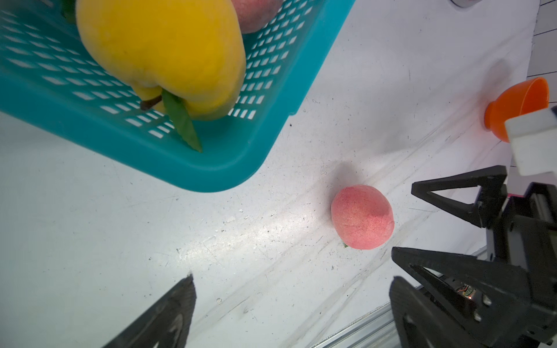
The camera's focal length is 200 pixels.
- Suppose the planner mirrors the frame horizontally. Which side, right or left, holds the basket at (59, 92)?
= right
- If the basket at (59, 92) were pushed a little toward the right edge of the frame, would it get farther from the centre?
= no
